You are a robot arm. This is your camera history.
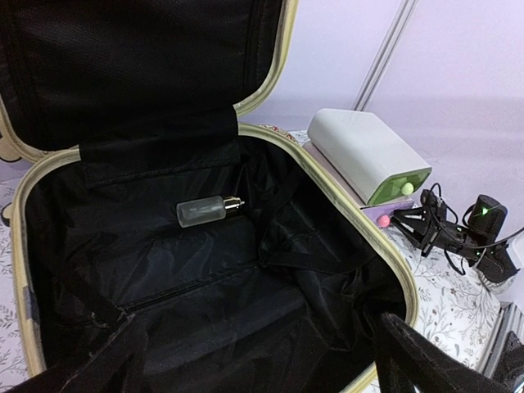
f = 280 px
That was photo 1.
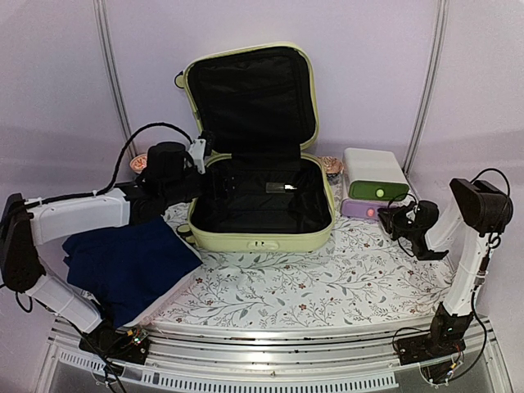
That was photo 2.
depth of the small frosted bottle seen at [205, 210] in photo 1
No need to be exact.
Approximately 41 cm.

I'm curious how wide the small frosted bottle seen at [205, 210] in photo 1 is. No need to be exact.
Approximately 4 cm.

